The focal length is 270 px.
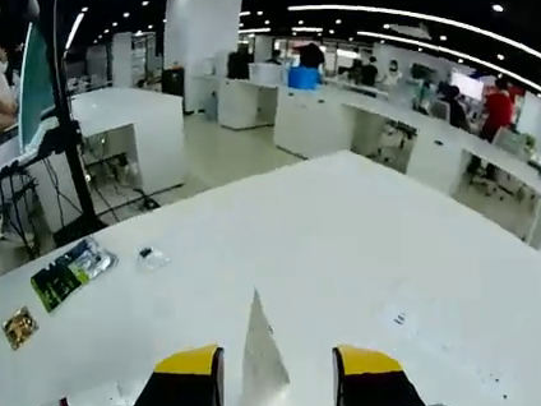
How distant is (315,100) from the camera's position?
8.234 ft

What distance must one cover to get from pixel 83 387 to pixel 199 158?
8.655ft

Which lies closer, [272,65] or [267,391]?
[267,391]

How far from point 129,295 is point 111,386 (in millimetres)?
144

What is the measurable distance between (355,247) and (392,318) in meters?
0.165

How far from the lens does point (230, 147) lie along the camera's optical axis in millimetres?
3054

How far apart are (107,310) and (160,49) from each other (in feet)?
18.850

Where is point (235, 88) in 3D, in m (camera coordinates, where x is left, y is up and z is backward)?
(0.463, 1.514, -3.322)

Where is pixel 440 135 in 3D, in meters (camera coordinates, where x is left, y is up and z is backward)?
(-1.339, 0.569, -1.796)

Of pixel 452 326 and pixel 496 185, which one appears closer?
pixel 452 326

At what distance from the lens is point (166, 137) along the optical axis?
188.0cm

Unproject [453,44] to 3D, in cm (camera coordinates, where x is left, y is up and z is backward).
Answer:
(-355.8, 330.9, -375.7)

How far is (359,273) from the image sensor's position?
0.417 meters

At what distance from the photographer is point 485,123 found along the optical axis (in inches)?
104.49

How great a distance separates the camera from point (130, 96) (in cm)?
222.2

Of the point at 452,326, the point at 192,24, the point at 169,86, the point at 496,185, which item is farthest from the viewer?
the point at 169,86

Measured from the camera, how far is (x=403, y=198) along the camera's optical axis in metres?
0.675

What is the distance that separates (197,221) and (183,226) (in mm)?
30

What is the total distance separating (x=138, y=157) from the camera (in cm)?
178.3

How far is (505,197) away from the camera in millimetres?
2774

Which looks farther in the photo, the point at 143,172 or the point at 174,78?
the point at 174,78

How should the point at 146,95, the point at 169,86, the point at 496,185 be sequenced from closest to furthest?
the point at 146,95 < the point at 496,185 < the point at 169,86

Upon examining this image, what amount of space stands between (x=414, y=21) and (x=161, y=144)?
516.2cm
